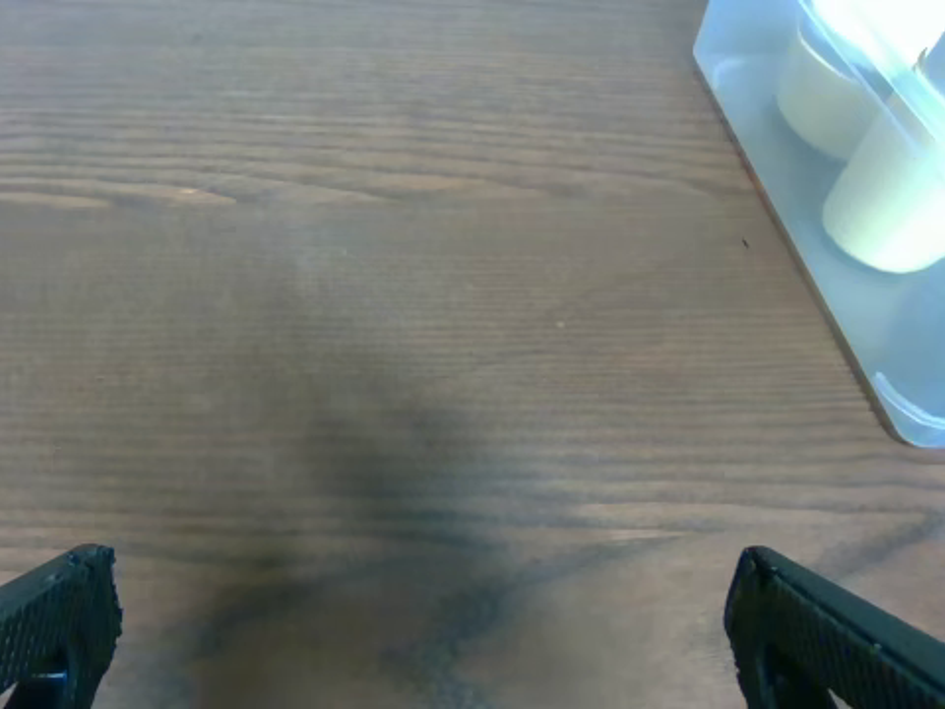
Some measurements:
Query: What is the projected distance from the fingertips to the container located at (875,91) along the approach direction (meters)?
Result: The container located at (875,91) is 0.208m ahead.
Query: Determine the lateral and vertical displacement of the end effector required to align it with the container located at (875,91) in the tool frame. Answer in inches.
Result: You'd move 7.4in right and 2.2in up.
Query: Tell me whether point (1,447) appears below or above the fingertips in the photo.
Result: In the photo, point (1,447) is above the fingertips.
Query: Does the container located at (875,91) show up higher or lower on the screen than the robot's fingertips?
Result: The container located at (875,91) is higher in the image.
